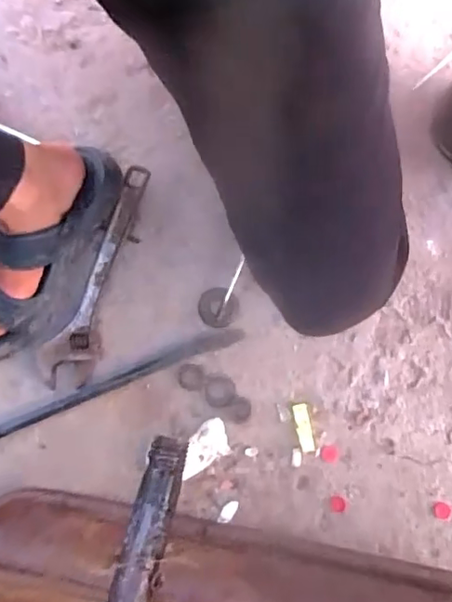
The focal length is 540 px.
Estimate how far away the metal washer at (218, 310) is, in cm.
68.6
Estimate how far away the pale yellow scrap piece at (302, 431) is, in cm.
64.8
